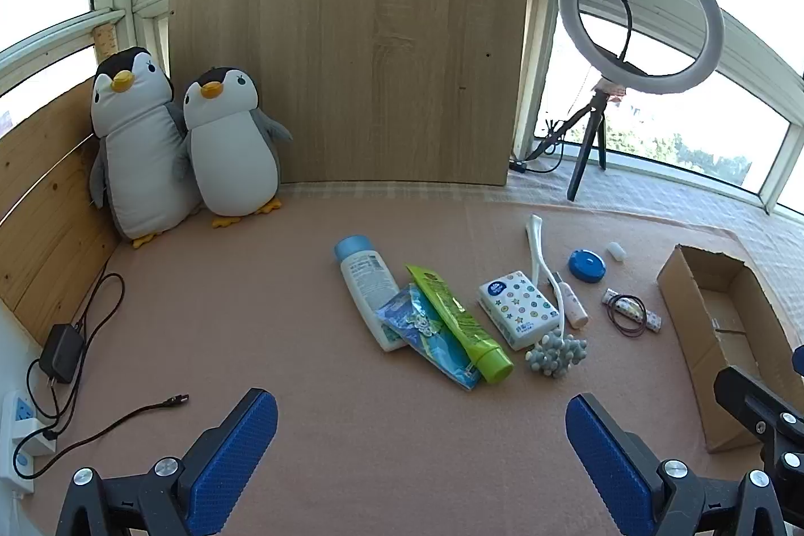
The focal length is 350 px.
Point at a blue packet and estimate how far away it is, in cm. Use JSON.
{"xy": [409, 313], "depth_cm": 32.3}
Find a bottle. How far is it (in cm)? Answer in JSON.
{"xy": [371, 285], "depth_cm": 34.2}
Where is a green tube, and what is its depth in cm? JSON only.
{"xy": [482, 349], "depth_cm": 29.2}
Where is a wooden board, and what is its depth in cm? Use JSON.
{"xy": [381, 42], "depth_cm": 39.6}
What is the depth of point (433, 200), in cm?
49.8
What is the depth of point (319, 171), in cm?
51.1
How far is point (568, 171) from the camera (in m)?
0.604
